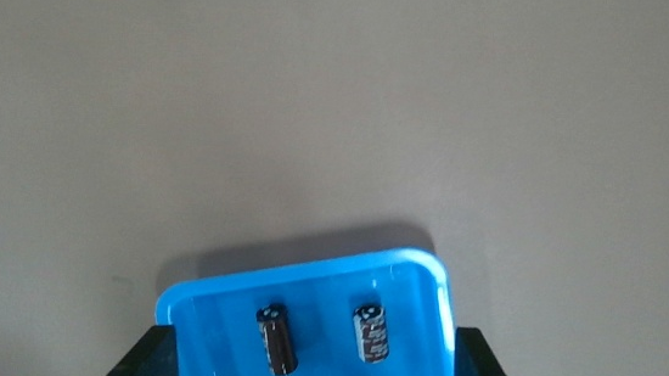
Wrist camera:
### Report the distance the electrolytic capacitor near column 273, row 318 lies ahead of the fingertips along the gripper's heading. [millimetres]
Approximately 253 millimetres.

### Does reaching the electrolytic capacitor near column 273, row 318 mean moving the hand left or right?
My answer: left.

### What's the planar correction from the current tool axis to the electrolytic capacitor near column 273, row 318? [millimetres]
The gripper should go 56 millimetres left and 90 millimetres down.

